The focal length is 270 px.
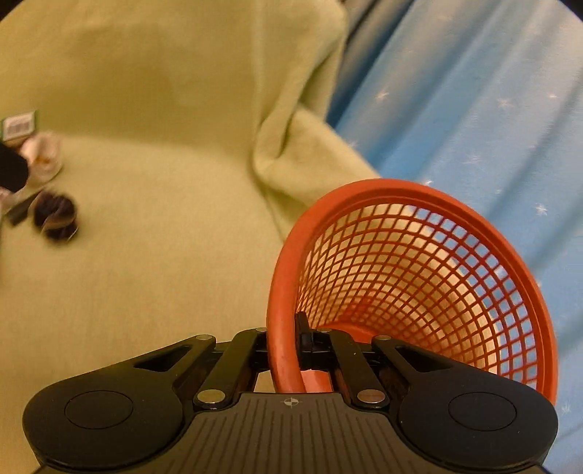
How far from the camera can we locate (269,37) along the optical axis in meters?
0.313

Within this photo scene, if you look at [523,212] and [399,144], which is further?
[399,144]

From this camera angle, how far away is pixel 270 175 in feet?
1.609

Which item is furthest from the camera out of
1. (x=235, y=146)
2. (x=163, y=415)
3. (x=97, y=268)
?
(x=235, y=146)

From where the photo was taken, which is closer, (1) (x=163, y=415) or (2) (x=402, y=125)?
(1) (x=163, y=415)

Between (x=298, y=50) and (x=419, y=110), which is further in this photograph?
(x=419, y=110)

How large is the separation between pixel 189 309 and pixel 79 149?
308mm

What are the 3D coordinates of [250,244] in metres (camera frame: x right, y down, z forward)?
(-0.076, 0.006, 0.448)

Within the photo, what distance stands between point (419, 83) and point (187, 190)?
515mm

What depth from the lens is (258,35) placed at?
11.97 inches

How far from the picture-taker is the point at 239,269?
39.6cm

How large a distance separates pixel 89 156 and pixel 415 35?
0.683m

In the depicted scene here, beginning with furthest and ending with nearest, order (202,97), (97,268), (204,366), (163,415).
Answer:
1. (202,97)
2. (97,268)
3. (204,366)
4. (163,415)

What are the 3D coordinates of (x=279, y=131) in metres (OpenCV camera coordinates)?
(-0.028, -0.187, 0.434)

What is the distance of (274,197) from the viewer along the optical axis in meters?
0.515

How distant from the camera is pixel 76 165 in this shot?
0.309 m

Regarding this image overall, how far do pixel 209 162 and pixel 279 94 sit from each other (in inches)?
6.50

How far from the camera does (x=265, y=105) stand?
0.394 metres

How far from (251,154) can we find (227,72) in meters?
0.157

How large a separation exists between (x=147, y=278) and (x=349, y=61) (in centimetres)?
62.8

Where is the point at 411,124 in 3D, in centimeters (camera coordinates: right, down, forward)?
(23.7, -23.6, 47.3)

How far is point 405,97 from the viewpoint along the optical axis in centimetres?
48.0

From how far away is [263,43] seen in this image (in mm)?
316
